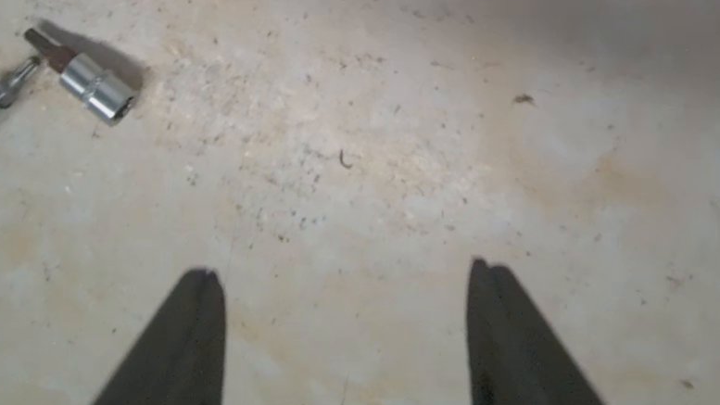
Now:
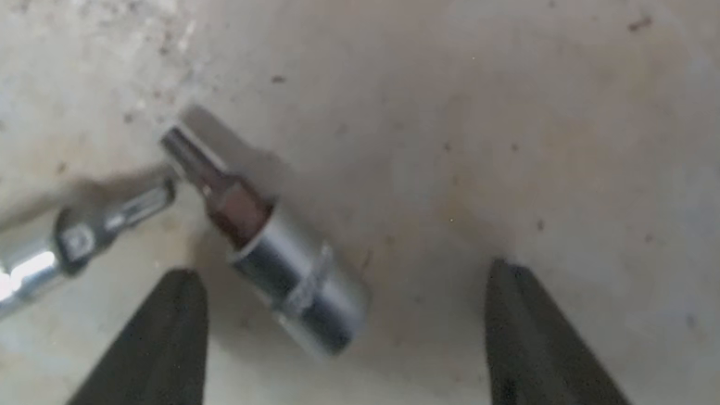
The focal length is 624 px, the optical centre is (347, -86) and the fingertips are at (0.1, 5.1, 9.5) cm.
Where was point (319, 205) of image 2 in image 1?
[109, 55]
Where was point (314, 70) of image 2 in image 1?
out of view
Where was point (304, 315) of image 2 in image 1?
[94, 96]
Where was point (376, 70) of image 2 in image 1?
out of view
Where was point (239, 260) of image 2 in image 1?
[61, 79]
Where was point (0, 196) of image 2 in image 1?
out of view
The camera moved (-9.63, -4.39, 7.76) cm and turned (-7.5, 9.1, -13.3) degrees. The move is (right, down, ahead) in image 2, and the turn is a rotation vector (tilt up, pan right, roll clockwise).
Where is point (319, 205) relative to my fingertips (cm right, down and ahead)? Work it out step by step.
Match in image 1: (109, 55)
Lens distortion: small
Corrected for the turn = (109, 55) rotated by (7.5, -9.1, 13.3) degrees = (-26, -94)
Disparity in x = -26 - 319 = -345 px
Pixels from centre = -26 - 347 = -373 px
Depth = (focal length * move right - pixels from centre * move ahead) / disparity = (624 * (-9.63) - (-373) * 7.76) / (-345) = (-6009.12 - (-2894.48)) / (-345) = -3114.64 / (-345) = 9.0 cm
Right of the camera ~ -0.4 cm
Down from the camera ~ 3.9 cm
From the fingertips = (right, down, depth) - fingertips = (-0.4, 3.9, 9.0) - (0.1, 5.1, 9.5) = (-0.5, -1.2, -0.5) cm
Between the fingers? maybe
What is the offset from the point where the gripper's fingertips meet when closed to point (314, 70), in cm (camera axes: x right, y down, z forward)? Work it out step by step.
Match in image 1: out of view, so can't triangulate
Depth by eye ~ 8.6 cm
Right of the camera ~ -0.5 cm
Down from the camera ~ 2.0 cm
From the fingertips = (right, down, depth) - fingertips = (-0.5, 2.0, 8.6) - (0.1, 5.1, 9.5) = (-0.6, -3.1, -0.9) cm
Between the fingers? no
